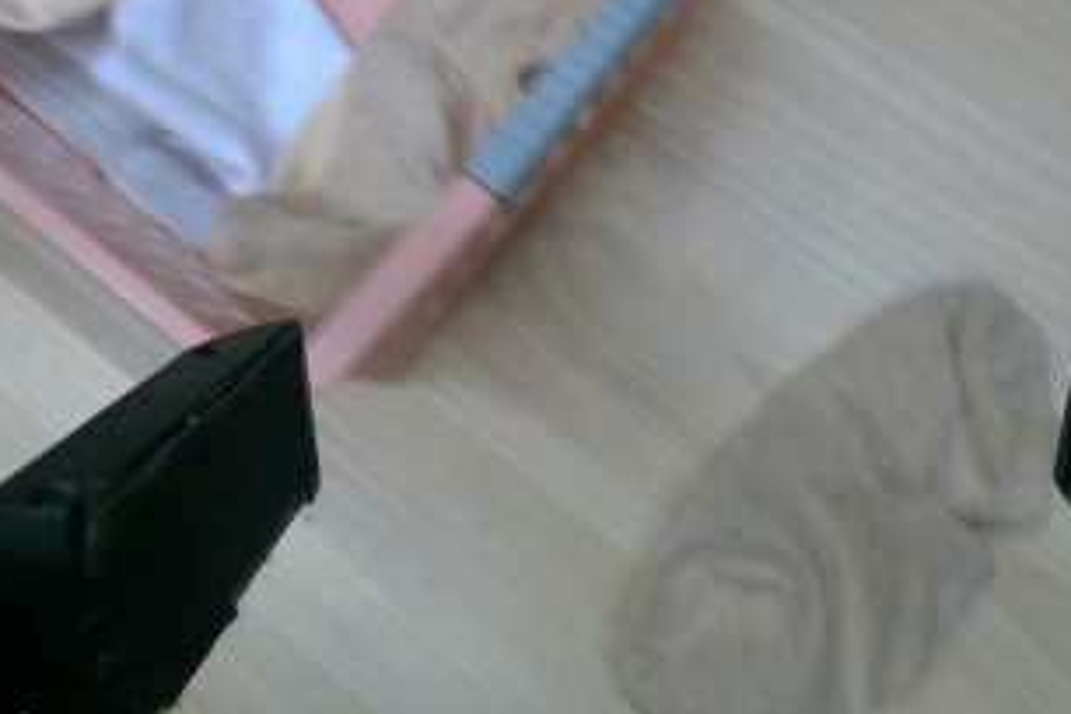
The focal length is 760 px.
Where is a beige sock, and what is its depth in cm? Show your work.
Pixel: (824, 554)
Opposite edges: (736, 439), (964, 608)
Size in pixels = sqrt((964 - 736)^2 + (608 - 439)^2) = 284 px
Real size: about 8.3 cm
Depth = focal length * real size / size in pixels = 760 * 8.3 / 284 = 22.2 cm
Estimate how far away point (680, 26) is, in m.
0.26
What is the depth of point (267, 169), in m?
0.24
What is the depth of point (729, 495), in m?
0.23
